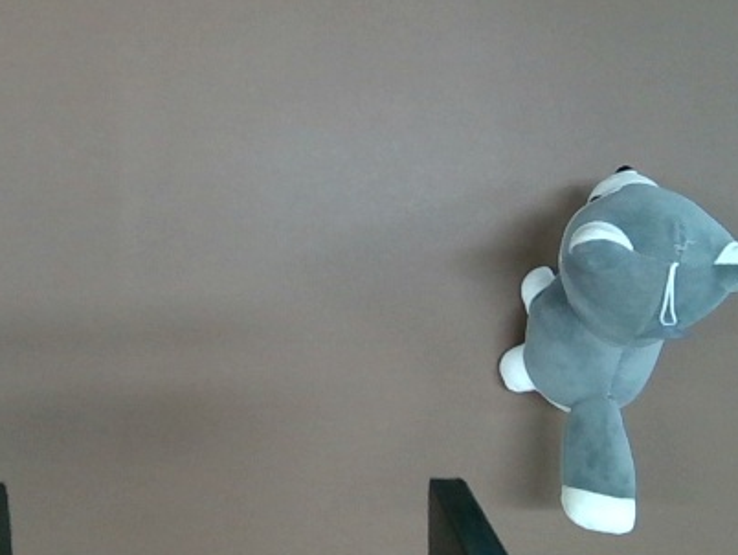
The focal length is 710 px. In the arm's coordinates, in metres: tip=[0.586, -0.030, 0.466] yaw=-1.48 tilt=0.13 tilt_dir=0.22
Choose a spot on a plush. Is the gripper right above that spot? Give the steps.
Plush: at (648, 267)
Going straight down, the gripper lands at: (259, 308)
Error right in the picture ≈ 0.270 m
Error up in the picture ≈ 0.039 m
Picture right, in the arm's axes = (cos(yaw), sin(yaw)) = (cos(-1.48), sin(-1.48)) = (0.091, -0.996)
Picture up, in the arm's axes = (-sin(yaw), cos(yaw)) = (0.996, 0.091)
Move = error right · picture right + error up · picture up = 0.270 · (0.091, -0.996) + 0.039 · (0.996, 0.091) = (0.063, -0.265) m
Target = tip + move = (0.586, -0.030) + (0.063, -0.265) = (0.649, -0.295) m
Length of the move = √(0.063² + (-0.265)²) = 0.272 m
Lined up (within 0.02 m)? 0.272 ≥ 0.02, so no
